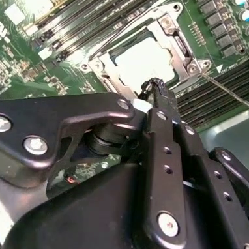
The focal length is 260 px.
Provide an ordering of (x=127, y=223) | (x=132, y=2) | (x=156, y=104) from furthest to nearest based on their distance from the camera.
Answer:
1. (x=132, y=2)
2. (x=156, y=104)
3. (x=127, y=223)

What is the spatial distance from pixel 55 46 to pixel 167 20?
9.7cm

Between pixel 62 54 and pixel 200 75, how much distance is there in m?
0.13

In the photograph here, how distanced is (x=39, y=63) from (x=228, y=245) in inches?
8.62

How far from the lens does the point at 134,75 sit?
0.23m

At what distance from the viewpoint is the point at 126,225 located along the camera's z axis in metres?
0.07

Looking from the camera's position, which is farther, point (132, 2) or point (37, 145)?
point (132, 2)

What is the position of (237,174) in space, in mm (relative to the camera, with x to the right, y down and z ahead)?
(48, 22, 108)

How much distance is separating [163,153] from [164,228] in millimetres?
33

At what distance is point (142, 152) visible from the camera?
0.10m

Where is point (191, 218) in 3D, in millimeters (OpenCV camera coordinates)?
(21, 29, 80)

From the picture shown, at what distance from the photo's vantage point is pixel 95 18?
0.693ft

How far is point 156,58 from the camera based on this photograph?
0.22m

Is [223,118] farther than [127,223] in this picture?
Yes

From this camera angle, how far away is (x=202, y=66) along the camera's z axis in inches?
8.97

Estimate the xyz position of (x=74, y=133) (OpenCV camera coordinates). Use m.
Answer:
(-0.018, 0.003, 0.098)

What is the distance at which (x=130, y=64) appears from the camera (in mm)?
224

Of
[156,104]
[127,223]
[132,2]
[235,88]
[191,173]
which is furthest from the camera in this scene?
[235,88]

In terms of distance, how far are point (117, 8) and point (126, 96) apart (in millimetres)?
77

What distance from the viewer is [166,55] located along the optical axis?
8.62 inches

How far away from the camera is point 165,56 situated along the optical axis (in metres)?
0.22

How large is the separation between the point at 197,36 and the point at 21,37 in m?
0.15

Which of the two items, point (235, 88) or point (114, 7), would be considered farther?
point (235, 88)
